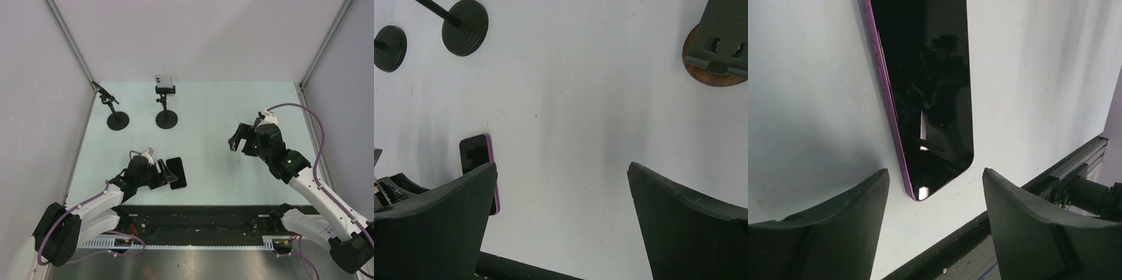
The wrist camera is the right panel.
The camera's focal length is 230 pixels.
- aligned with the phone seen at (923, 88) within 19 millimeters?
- no
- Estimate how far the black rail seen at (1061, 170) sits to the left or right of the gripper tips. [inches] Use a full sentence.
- The side offset from the fingertips to the black rail seen at (1061, 170) works out to 9.9 inches to the right.
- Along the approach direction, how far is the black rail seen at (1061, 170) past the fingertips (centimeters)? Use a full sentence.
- In the pointing direction, the distance still to close between the jaws and the black rail seen at (1061, 170) is 16.1 centimeters.
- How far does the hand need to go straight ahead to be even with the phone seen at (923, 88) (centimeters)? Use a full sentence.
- The remaining forward travel before the fingers are even with the phone seen at (923, 88) is 4.0 centimeters.
